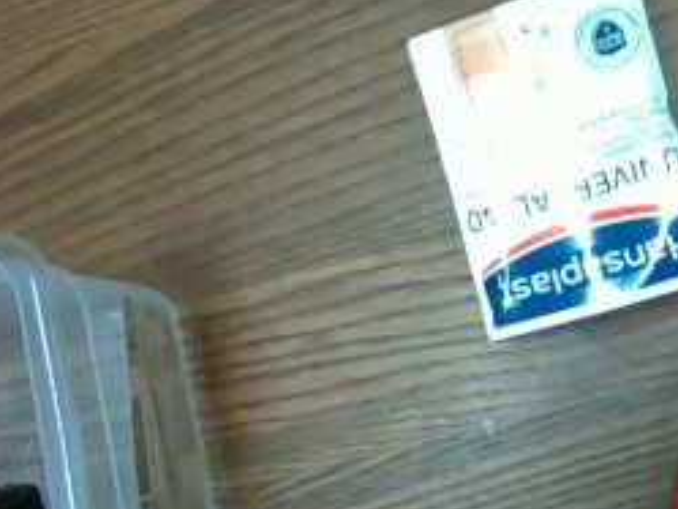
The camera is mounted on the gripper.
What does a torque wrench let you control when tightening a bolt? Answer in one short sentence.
It lets you control how much torque is applied to the bolt.

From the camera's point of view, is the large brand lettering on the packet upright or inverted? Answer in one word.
Inverted

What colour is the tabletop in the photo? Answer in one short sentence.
The tabletop is brown.

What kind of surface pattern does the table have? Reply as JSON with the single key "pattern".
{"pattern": "wood grain"}

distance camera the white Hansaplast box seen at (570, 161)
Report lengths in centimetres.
27.6

